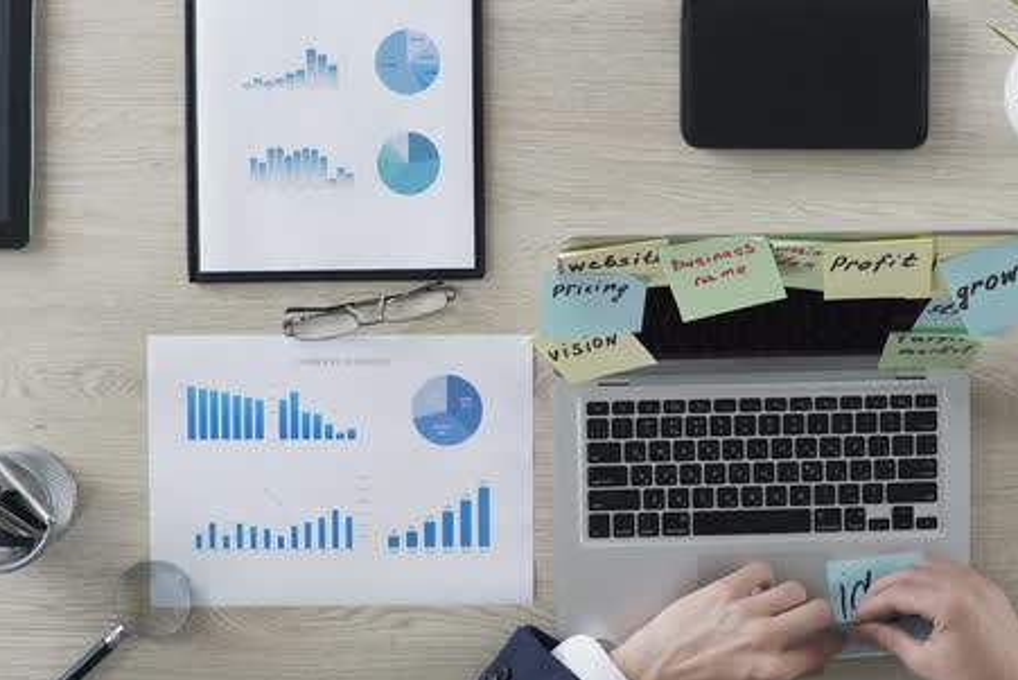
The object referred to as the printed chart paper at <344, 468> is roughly 0.30 m long.
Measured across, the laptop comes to 0.33 m.
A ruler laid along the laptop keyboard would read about 0.27 m.
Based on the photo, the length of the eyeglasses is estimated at 0.14 m.
